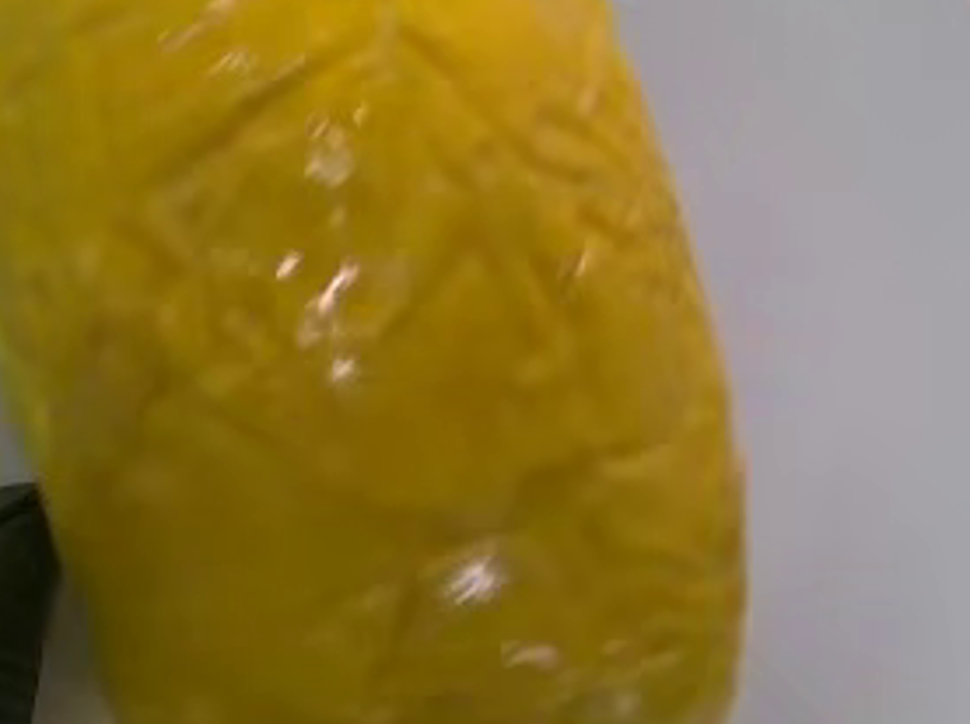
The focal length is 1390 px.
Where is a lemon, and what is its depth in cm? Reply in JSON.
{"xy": [365, 382], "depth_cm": 7.3}
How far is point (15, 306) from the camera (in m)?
0.082
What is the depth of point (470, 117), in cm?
7.6
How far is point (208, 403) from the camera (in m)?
0.074
